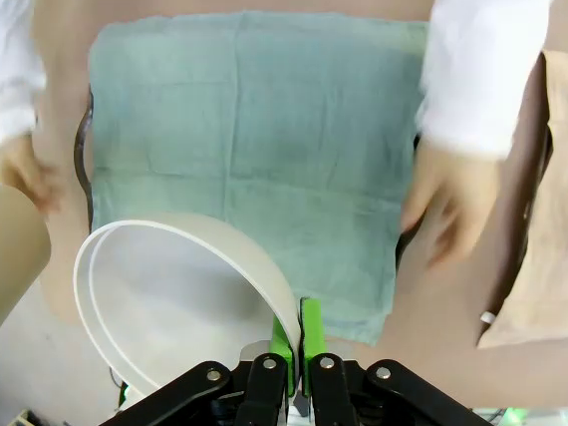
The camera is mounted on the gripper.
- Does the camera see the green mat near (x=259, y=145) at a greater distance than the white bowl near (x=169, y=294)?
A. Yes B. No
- A. Yes
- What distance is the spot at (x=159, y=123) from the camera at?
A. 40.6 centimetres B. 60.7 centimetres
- A. 40.6 centimetres
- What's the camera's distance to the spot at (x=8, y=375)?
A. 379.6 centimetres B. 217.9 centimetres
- B. 217.9 centimetres
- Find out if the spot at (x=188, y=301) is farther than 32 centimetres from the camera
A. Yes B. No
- B. No
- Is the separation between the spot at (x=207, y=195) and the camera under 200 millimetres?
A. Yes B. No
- B. No
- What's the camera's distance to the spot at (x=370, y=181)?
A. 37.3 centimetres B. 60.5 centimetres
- A. 37.3 centimetres
